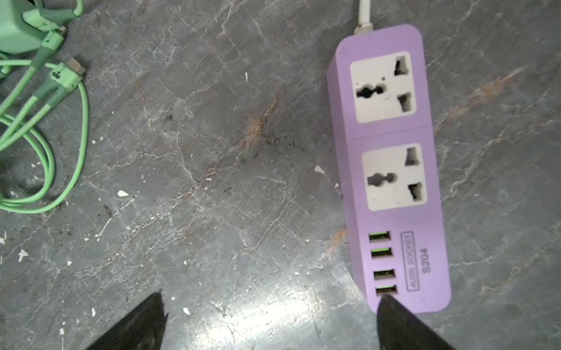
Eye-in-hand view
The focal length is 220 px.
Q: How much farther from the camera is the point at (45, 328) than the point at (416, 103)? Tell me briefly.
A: It's 5.3 centimeters deeper.
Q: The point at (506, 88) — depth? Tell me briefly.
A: 15.3 centimeters from the camera.
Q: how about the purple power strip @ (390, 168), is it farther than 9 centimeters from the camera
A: yes
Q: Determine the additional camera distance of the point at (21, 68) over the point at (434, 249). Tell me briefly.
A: The point at (21, 68) sits 4.5 centimeters further back.
